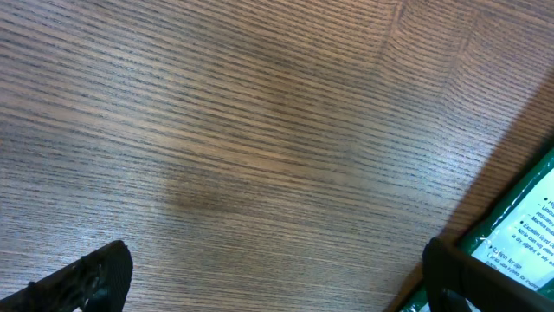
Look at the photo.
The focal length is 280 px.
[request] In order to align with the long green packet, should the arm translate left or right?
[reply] right
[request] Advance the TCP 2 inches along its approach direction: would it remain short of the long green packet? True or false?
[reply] false
